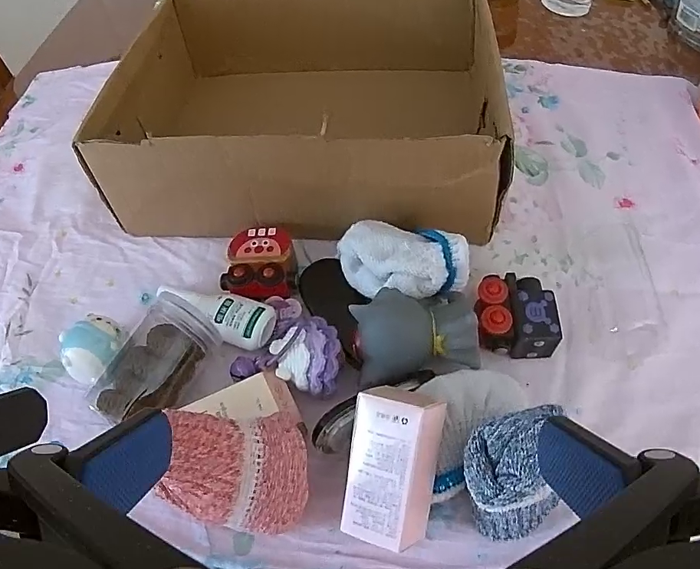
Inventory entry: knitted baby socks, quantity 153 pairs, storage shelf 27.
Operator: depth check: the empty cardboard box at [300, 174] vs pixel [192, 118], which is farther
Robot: pixel [192, 118]
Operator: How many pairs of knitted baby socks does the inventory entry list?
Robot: 153 pairs
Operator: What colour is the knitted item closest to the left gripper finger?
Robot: It is pink with a whitish band.
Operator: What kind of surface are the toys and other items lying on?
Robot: They are lying on a table covered with a pale pink floral cloth.
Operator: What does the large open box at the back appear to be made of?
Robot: It seems to be made of cardboard.
